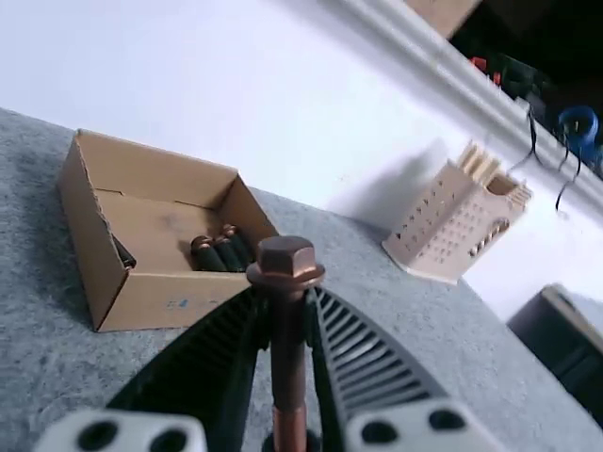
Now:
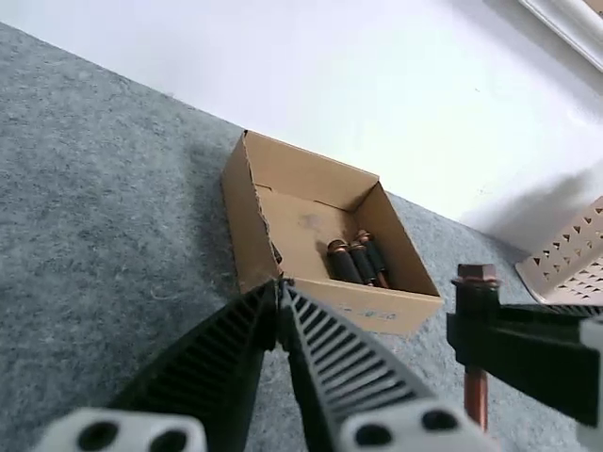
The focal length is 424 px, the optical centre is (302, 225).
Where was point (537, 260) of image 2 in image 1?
[398, 235]
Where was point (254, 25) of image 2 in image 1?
[78, 20]
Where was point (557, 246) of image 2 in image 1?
[412, 219]
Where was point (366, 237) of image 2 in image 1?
[231, 231]
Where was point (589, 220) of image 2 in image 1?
[434, 193]
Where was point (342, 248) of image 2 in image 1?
[206, 243]
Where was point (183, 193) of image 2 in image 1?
[7, 205]
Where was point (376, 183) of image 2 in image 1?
[235, 177]
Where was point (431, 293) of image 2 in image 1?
hidden
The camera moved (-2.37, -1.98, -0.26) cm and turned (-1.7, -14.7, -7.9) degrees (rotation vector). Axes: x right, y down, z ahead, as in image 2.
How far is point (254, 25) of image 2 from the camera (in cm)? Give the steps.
In image 1: (78, 20)
Lens distortion: small
With the camera's turn undone = (78, 20) rotated by (1.7, 14.7, 7.9) degrees = (228, 3)
Shift in x = 228 - 254 = -26 px
Pixels from centre = 228 - 302 = -74 px
Depth = (focal length * move right - pixels from centre * move ahead) / shift = (424 * (-2.37) - (-74) * (-0.26)) / (-26) = (-1004.88 - 19.24) / (-26) = -1024.12 / (-26) = 39.4 cm
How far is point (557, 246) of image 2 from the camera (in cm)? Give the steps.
In image 1: (412, 219)
Lens distortion: small
With the camera's turn undone = (412, 219) rotated by (1.7, 14.7, 7.9) degrees = (540, 230)
Shift in x = 540 - 557 = -17 px
Pixels from centre = 540 - 302 = 238 px
Depth = (focal length * move right - pixels from centre * move ahead) / shift = (424 * (-2.37) - 238 * (-0.26)) / (-17) = (-1004.88 - (-61.88)) / (-17) = -943 / (-17) = 55.5 cm
